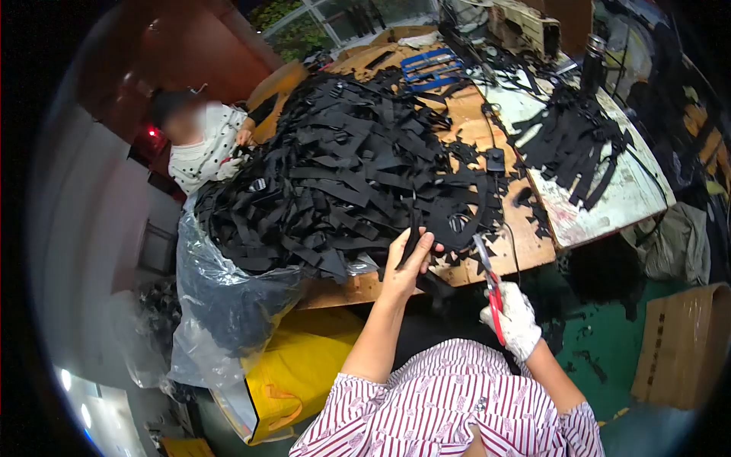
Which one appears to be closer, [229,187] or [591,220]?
[591,220]

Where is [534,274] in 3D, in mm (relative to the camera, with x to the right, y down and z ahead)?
(723, 204, 985)

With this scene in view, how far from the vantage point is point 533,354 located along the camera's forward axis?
11.41 inches

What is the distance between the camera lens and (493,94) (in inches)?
23.62

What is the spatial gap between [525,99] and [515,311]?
64.0 centimetres

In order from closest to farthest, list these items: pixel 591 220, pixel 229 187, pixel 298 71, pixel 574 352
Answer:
pixel 591 220 < pixel 229 187 < pixel 574 352 < pixel 298 71

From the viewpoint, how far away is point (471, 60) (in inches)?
27.25

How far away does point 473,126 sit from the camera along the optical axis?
596 mm

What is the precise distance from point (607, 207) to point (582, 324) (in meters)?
0.795

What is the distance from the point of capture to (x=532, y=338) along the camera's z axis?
300 mm

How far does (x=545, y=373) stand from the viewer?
262mm

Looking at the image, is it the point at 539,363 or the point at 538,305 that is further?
the point at 538,305

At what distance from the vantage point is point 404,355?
0.494m

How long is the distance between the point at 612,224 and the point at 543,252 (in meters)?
0.207

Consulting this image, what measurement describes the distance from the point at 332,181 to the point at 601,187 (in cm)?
65.3

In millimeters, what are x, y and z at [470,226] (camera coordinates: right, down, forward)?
(176, -15, 477)

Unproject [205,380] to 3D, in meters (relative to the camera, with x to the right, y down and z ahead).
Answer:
(-0.707, 0.569, 0.560)

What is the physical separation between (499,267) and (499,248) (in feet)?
0.141

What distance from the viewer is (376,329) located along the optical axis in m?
0.361

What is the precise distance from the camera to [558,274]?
93.6cm

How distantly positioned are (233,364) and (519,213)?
2.889 feet

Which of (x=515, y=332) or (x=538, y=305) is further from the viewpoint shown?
(x=538, y=305)

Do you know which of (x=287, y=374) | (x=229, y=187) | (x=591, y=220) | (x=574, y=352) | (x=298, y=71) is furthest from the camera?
(x=298, y=71)
